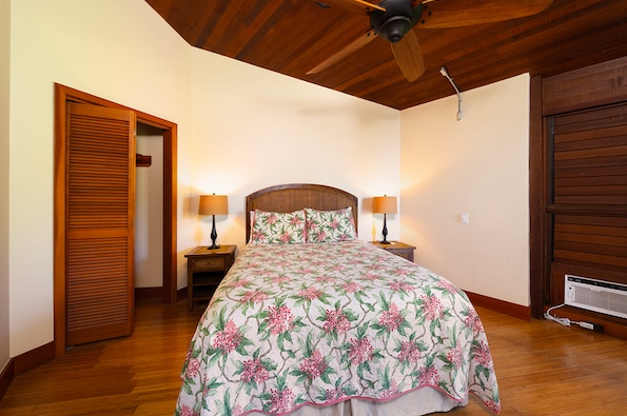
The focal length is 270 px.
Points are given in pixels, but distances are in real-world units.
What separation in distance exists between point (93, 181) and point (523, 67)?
414 cm

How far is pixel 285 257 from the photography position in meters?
2.39

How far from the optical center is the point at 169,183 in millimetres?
3136

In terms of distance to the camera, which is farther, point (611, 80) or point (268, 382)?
point (611, 80)

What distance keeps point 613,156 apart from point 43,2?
4853mm

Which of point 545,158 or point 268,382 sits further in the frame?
point 545,158

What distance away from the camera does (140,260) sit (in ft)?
10.9

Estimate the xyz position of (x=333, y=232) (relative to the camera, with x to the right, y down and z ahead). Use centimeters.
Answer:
(24, 28, 320)

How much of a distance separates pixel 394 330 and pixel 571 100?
2909 mm

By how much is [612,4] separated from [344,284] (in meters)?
2.69

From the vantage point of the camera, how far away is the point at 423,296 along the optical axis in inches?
60.4

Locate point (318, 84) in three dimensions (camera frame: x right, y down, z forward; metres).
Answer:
(0.08, -1.73, 3.71)

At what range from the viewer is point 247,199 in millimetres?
3519

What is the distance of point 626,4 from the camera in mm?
1794

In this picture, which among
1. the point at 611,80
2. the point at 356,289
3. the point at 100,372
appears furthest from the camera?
the point at 611,80

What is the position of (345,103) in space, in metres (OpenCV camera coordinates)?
(0.46, -1.52, 3.85)

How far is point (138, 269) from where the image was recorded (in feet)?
10.9

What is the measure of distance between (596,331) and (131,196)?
4463 mm

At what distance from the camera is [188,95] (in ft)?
10.9

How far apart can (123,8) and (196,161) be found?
1583mm

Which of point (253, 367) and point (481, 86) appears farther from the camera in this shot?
point (481, 86)

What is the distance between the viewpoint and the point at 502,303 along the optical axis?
2.93m

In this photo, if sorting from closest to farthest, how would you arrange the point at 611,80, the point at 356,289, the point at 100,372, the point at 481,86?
the point at 356,289
the point at 100,372
the point at 611,80
the point at 481,86
